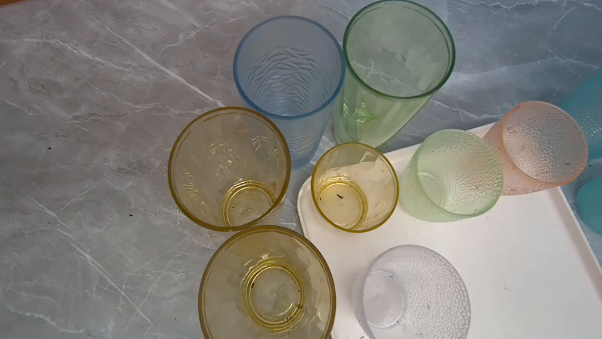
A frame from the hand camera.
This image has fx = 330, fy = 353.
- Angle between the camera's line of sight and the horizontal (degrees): 71°
